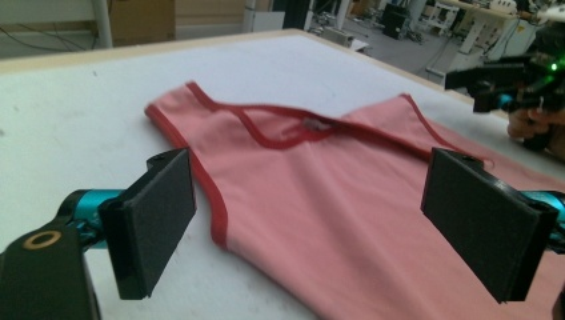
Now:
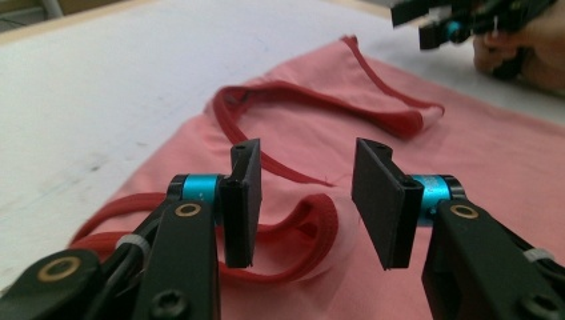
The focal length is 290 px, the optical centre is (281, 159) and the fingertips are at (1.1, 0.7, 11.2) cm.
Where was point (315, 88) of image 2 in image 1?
[387, 131]
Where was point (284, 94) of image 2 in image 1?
[362, 131]
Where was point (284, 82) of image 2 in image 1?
[363, 122]
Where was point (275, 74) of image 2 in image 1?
[354, 115]
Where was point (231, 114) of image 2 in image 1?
[314, 138]
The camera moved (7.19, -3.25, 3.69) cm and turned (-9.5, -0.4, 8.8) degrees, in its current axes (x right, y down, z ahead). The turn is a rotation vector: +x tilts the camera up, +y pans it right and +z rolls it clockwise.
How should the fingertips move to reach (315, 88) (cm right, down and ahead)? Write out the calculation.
In image 1: (387, 131)
Lens distortion: small
Corrected for the turn = (387, 131) rotated by (9.5, 0.4, -8.8) degrees = (384, 64)
Parallax in x = 384 − 315 = 69 px
Pixels from centre = 384 − 281 = 103 px
Depth = (focal length × move right − pixels from centre × move ahead) / parallax = (290 × 7.19 − 103 × 3.69) / 69 = (2085.1 − 380.07) / 69 = 1705.03 / 69 = 24.7 cm
Right of the camera = (x − centre x) × depth / focal length = (315 − 281) × 24.7 / 290 = 2.9 cm
Down from the camera = (y − centre y) × depth / focal length = (88 − 159) × 24.7 / 290 = -6.0 cm
Offset = (right, down, depth) − fingertips = (2.9, -6.0, 24.7) − (1.1, 0.7, 11.2) = (1.8, -6.7, 13.5) cm
Between the fingers? no
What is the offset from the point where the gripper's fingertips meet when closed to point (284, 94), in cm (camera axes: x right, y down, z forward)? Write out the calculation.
In image 1: (362, 131)
Lens distortion: small
Corrected for the turn = (362, 131) rotated by (9.5, 0.4, -8.8) degrees = (358, 68)
Parallax in x = 358 − 284 = 74 px
Pixels from centre = 358 − 281 = 77 px
Depth = (focal length × move right − pixels from centre × move ahead) / parallax = (290 × 7.19 − 77 × 3.69) / 74 = (2085.1 − 284.13) / 74 = 1800.97 / 74 = 24.3 cm
Right of the camera = (x − centre x) × depth / focal length = (284 − 281) × 24.3 / 290 = 0.3 cm
Down from the camera = (y − centre y) × depth / focal length = (94 − 159) × 24.3 / 290 = -5.4 cm
Offset = (right, down, depth) − fingertips = (0.3, -5.4, 24.3) − (1.1, 0.7, 11.2) = (-0.8, -6.1, 13.1) cm
Between the fingers? no
